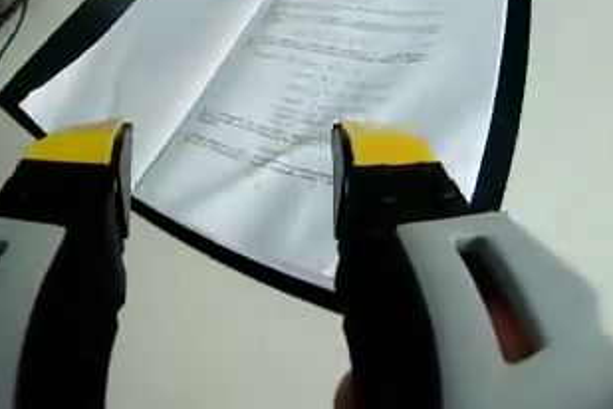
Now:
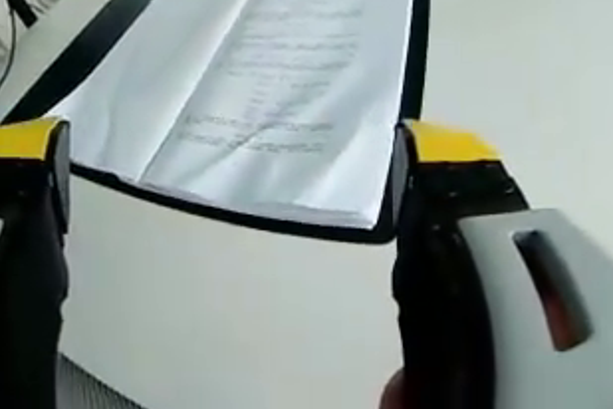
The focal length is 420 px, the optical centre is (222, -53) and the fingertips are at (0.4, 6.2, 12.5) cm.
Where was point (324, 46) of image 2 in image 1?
[391, 27]
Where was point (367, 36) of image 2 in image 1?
[451, 12]
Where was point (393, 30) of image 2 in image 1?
[487, 3]
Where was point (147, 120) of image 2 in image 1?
[154, 107]
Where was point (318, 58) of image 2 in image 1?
[383, 43]
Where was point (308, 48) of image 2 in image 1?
[370, 28]
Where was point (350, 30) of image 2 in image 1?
[427, 5]
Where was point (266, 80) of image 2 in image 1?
[310, 69]
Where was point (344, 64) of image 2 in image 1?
[418, 53]
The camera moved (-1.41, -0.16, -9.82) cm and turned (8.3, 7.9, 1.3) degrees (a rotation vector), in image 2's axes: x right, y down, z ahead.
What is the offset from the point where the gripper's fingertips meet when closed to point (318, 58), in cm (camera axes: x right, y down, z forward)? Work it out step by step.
Match in image 1: (383, 43)
Lens distortion: large, but it has little effect on this depth
Without the rotation = (383, 43) rotated by (-8.3, -7.9, -1.3) degrees = (328, 101)
Parallax in y = 101 - 58 = 43 px
Pixels from centre = 101 - (-53) = 154 px
Depth = (focal length * move down - pixels from centre * move ahead) / parallax = (420 * (-0.16) - 154 * (-9.82)) / 43 = (-67.2 - (-1512.28)) / 43 = 1445.08 / 43 = 33.6 cm
Right of the camera: about 8.0 cm
Down from the camera: about 9.3 cm
From the fingertips = (right, down, depth) - fingertips = (8.0, 9.3, 33.6) - (0.4, 6.2, 12.5) = (7.6, 3.1, 21.1) cm
Between the fingers? no
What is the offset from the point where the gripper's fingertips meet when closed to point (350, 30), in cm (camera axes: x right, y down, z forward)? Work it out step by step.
Match in image 1: (427, 5)
Lens distortion: large, but it has little effect on this depth
Without the rotation = (427, 5) rotated by (-8.3, -7.9, -1.3) degrees = (366, 60)
Parallax in y = 60 - 30 = 30 px
Pixels from centre = 60 - (-53) = 113 px
Depth = (focal length * move down - pixels from centre * move ahead) / parallax = (420 * (-0.16) - 113 * (-9.82)) / 30 = (-67.2 - (-1109.66)) / 30 = 1042.46 / 30 = 34.7 cm
Right of the camera: about 11.1 cm
Down from the camera: about 7.2 cm
From the fingertips = (right, down, depth) - fingertips = (11.1, 7.2, 34.7) - (0.4, 6.2, 12.5) = (10.7, 1.0, 22.2) cm
Between the fingers? no
